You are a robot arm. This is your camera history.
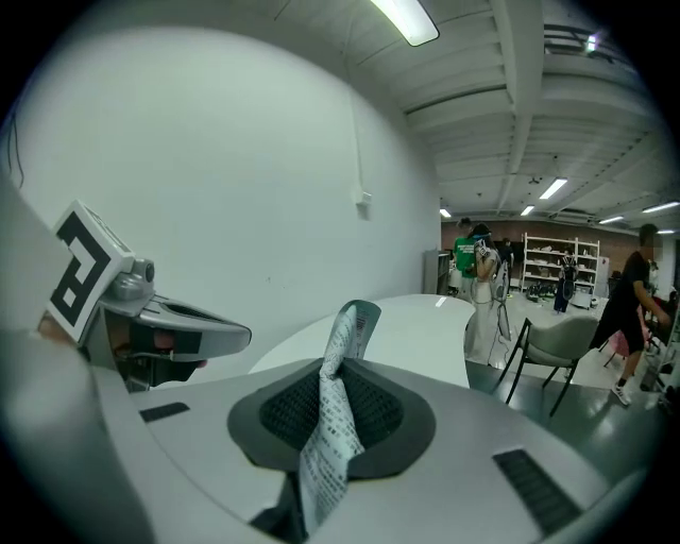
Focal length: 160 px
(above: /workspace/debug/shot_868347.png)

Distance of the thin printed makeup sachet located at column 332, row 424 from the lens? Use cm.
7.4 centimetres
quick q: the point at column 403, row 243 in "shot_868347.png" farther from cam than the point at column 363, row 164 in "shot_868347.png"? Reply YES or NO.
YES
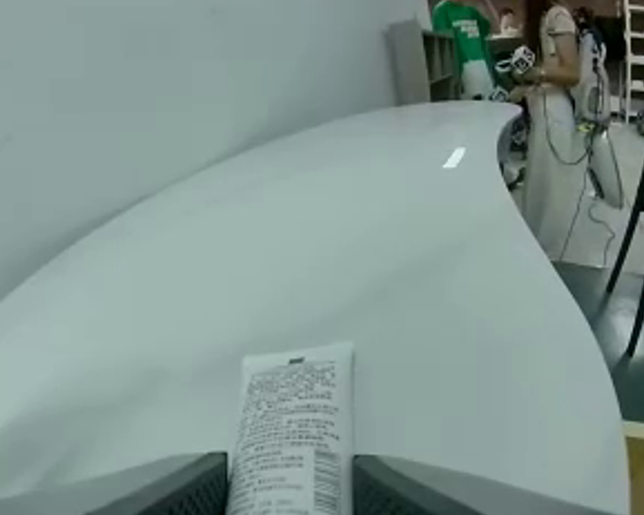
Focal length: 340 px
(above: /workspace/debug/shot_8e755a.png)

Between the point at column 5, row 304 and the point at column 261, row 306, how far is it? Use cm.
36.4 centimetres
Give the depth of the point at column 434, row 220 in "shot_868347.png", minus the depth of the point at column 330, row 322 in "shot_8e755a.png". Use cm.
161.1 centimetres
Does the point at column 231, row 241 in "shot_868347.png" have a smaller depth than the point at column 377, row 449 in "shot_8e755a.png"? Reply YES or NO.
NO
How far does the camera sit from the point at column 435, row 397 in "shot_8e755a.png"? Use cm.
13.3 centimetres
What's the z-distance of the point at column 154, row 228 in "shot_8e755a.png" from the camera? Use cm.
40.1 centimetres
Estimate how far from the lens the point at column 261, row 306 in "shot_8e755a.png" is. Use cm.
21.4 centimetres
